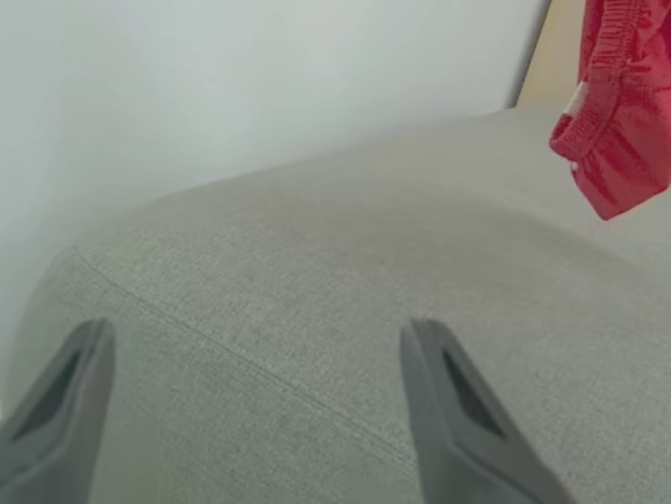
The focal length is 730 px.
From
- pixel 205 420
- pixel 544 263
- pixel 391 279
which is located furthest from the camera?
pixel 544 263

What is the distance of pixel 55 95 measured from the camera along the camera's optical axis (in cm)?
57.2

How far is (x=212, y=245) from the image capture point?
18.71 inches

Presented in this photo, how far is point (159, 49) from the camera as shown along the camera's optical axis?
2.142 feet

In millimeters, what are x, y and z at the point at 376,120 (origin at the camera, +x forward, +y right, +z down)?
(1056, 58, -187)

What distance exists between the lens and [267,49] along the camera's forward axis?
787 millimetres

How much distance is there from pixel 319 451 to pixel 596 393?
16.1 cm

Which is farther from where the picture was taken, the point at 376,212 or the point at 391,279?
the point at 376,212

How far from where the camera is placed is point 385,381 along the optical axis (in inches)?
15.57

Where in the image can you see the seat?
(496,365)

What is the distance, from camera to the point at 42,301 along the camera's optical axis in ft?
1.529

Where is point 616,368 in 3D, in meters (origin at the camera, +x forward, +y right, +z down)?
(0.441, 0.167, 0.070)

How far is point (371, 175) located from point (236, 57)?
210 millimetres

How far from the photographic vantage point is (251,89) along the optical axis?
2.578 feet

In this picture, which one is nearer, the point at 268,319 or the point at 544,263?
the point at 268,319

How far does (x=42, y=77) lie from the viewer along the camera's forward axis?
554mm

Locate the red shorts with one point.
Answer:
(665,6)

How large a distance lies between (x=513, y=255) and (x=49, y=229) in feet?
1.274

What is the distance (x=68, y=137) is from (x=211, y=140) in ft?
0.620
